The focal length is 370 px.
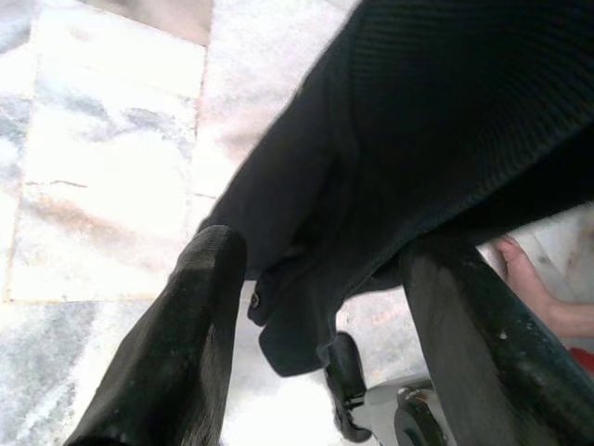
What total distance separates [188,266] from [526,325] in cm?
6.2

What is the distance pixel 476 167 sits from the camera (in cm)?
6.8

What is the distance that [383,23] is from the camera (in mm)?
69

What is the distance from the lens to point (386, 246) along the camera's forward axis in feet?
0.329

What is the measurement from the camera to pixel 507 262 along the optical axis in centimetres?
76.7

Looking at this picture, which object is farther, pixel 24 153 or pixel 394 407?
pixel 24 153

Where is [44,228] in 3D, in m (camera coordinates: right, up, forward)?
(-0.422, -0.009, 0.623)

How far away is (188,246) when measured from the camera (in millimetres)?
90

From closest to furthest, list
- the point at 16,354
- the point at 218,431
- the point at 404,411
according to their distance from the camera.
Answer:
the point at 218,431 < the point at 404,411 < the point at 16,354

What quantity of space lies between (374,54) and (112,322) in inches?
26.02

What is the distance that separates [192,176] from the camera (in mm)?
688

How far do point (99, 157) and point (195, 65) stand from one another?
0.249m

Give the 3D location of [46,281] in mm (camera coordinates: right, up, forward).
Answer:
(-412, -97, 614)

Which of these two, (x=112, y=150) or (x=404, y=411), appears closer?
(x=404, y=411)

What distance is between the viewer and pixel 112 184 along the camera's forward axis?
65.5 centimetres

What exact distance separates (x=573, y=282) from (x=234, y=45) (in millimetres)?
915

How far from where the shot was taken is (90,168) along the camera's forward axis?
2.135 feet

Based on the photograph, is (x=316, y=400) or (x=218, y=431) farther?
(x=316, y=400)

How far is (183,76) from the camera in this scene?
0.709 metres

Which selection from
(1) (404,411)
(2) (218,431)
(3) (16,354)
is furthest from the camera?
(3) (16,354)

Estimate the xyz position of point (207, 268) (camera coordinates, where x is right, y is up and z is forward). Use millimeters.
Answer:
(-17, -9, 74)

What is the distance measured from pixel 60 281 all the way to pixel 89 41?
434mm

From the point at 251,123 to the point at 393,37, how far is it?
686 mm
